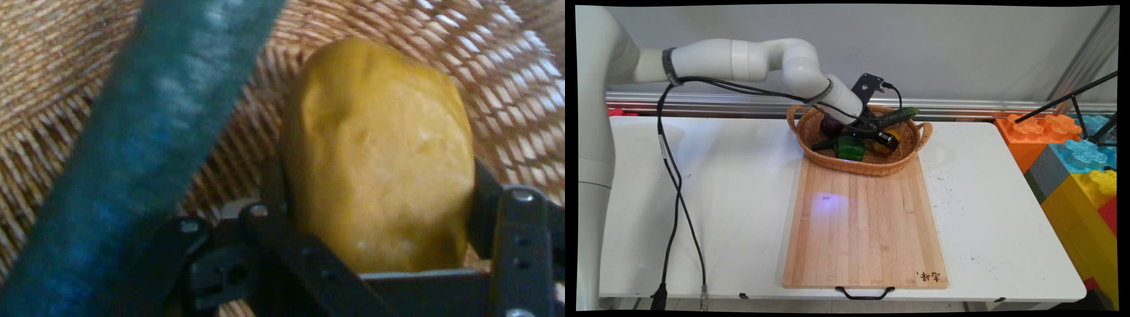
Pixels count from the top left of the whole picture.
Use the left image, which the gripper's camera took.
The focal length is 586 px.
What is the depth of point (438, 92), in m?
0.16
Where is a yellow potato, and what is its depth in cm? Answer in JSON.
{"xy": [379, 153], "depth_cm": 14.8}
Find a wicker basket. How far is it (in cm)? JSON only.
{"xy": [35, 27], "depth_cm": 20.7}
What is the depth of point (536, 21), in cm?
20.9
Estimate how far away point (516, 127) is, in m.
0.23
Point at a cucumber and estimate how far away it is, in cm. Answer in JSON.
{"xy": [191, 85], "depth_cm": 15.1}
